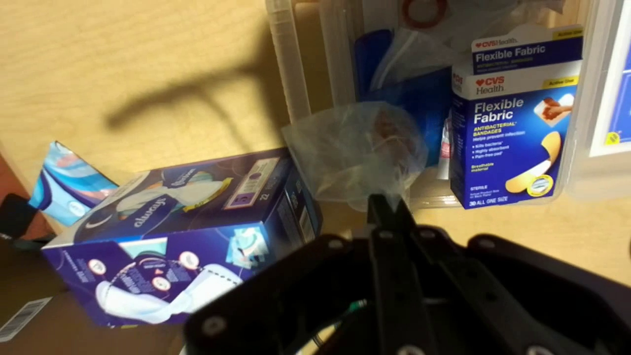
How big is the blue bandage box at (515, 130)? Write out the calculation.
True span ~ 13.3 cm
Edges: (514, 203), (517, 26)
Apparent span = sqrt((517 - 514)**2 + (203 - 26)**2) = 177 px
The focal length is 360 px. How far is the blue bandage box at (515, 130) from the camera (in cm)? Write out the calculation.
Distance = focal length * true span / apparent span = 360 * 13.3 / 177 = 27.1 cm
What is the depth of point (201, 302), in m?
0.293
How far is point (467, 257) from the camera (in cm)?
11.4
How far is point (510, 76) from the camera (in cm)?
23.9
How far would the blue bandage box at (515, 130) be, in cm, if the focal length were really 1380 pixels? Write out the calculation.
Distance = focal length * true span / apparent span = 1380 * 13.3 / 177 = 103.7 cm
